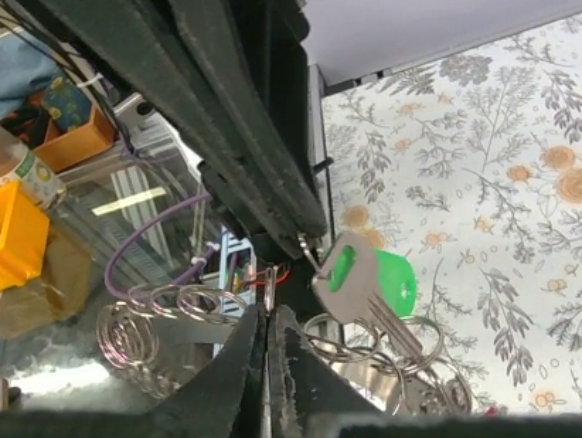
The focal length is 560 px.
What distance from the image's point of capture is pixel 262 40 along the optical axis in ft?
0.57

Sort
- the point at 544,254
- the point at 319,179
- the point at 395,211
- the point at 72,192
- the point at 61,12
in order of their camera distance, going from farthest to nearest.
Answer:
the point at 72,192
the point at 319,179
the point at 395,211
the point at 544,254
the point at 61,12

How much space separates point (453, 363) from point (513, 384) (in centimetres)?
4.8

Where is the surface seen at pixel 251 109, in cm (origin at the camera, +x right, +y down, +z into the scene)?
(-1.0, -2.8, 14.6)

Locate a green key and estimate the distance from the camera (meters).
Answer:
(375,284), 0.164 meters

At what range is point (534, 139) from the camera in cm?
56.3

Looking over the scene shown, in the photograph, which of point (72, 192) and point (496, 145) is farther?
point (72, 192)

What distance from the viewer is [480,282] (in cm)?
48.8

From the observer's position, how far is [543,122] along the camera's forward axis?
572 millimetres

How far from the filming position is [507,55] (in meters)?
0.65

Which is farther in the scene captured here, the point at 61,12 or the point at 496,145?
the point at 496,145

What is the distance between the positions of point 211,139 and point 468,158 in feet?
1.57

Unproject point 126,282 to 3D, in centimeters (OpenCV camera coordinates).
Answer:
(-19.7, 7.7, 65.5)

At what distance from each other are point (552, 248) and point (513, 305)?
6.5cm

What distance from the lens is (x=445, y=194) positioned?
561 mm

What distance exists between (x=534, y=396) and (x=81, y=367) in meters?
0.46

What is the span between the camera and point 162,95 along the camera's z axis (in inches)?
5.79

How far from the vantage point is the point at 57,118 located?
0.86 meters
